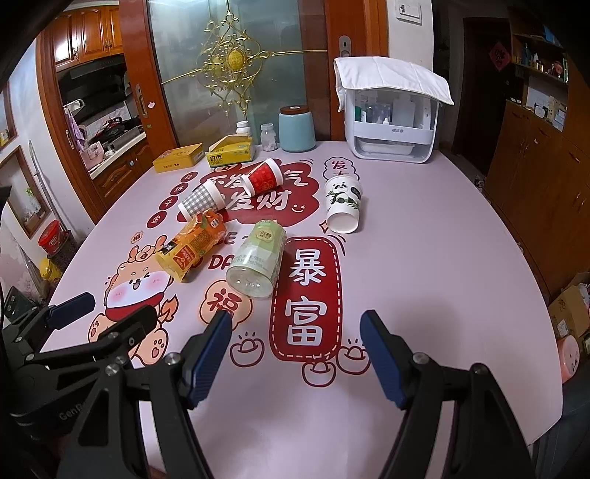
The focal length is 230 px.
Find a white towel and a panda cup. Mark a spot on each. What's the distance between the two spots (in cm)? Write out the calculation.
White towel: pixel (355, 72), depth ≈ 38.6 cm
Panda cup: pixel (343, 190), depth ≈ 36.4 cm
Difference across the image ≈ 32.2 cm
Depth difference = 38.6 − 36.4 = 2.2 cm
Distance = √(difference across the image² + depth difference²) = √(32.2² + 2.2²) = 32.3 cm
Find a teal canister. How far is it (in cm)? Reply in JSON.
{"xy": [295, 120], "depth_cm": 55.6}
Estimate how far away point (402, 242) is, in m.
0.359
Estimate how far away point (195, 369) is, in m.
0.072
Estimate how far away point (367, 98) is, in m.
0.447
